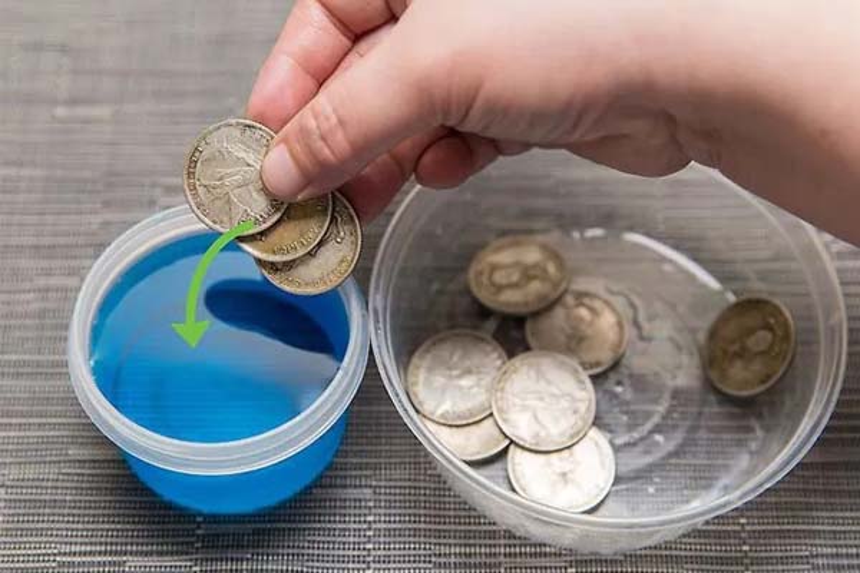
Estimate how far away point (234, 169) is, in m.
0.479
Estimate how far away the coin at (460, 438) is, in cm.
51.8
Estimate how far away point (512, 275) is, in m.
0.544
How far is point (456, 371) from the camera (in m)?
0.527
